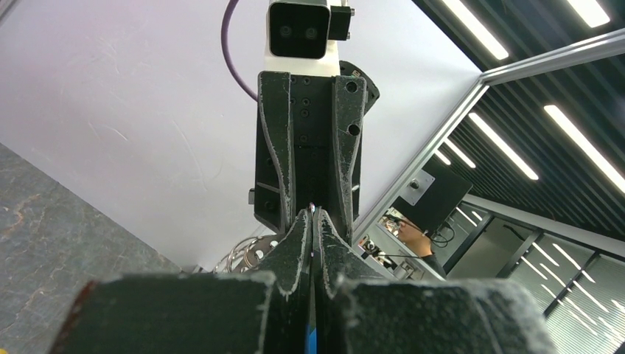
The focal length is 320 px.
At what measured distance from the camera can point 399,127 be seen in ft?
2.923

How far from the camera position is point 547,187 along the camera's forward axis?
3.682 meters

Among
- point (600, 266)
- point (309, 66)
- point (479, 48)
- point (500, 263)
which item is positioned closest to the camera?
point (309, 66)

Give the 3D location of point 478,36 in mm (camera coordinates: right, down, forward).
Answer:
(1281, -1124, 2510)

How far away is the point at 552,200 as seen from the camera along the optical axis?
3835 mm

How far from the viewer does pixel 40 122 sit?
77.0 cm

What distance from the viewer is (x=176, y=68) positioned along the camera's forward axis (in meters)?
0.803

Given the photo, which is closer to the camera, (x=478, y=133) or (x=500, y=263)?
(x=478, y=133)

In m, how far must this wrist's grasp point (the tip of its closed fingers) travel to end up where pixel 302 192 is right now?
0.079

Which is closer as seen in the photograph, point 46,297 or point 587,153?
point 46,297

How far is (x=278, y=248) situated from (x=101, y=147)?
88.5 cm

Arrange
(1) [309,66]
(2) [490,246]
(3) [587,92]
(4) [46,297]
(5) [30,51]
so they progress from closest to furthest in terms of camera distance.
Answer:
1. (1) [309,66]
2. (4) [46,297]
3. (5) [30,51]
4. (3) [587,92]
5. (2) [490,246]

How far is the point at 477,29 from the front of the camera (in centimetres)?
246.2

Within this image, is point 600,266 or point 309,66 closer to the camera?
point 309,66

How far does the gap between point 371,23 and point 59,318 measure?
0.893 metres

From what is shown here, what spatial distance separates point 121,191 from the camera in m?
0.813

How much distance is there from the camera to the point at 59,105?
77.3 centimetres

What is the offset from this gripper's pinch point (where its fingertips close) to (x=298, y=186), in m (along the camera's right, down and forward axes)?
(-0.012, -0.012, 0.078)

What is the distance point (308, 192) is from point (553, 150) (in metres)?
3.653

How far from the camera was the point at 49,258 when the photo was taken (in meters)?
0.545

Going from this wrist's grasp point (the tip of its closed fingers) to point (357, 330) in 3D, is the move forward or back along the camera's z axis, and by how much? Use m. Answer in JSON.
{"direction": "back", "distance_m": 0.118}

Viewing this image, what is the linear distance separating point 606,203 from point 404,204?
10.904ft

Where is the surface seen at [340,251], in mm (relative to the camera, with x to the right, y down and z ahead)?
(7, 22, 95)

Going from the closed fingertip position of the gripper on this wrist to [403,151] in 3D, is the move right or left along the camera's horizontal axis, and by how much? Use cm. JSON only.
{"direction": "right", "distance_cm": 24.5}

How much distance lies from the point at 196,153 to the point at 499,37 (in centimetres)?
250.0

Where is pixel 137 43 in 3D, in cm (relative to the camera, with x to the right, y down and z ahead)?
(-44.7, -33.3, 78.3)

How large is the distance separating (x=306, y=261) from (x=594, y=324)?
462.5cm
